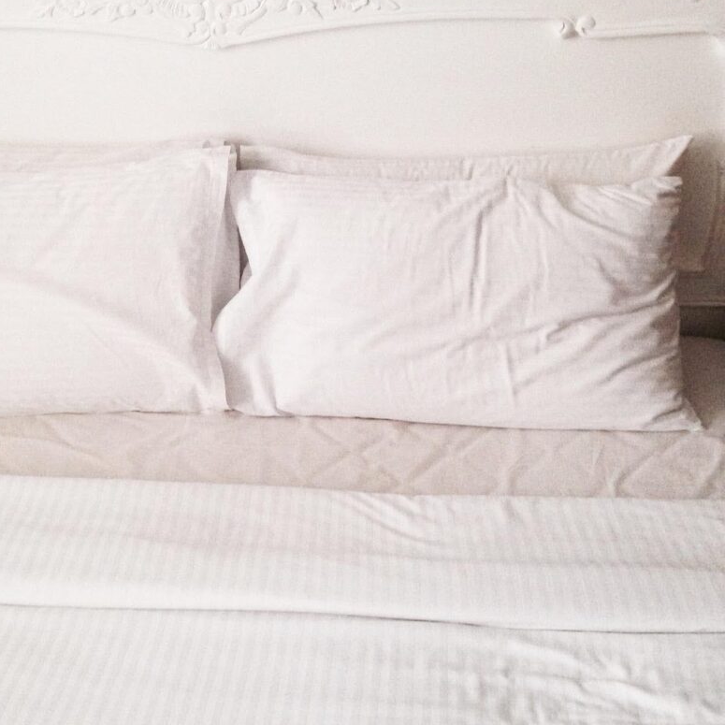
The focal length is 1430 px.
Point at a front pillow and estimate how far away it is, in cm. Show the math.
Position in the image: (456, 301)
Endpoints: (239, 294), (675, 313)
Size in the image = sqrt((675 - 239)^2 + (313 - 294)^2) = 436 px
Physical size ≈ 67.0 cm
Depth = focal length * physical size / size in the image = 1430 * 67.0 / 436 = 219.7 cm
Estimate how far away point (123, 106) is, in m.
2.419
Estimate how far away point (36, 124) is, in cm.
245.3
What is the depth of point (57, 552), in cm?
196.0
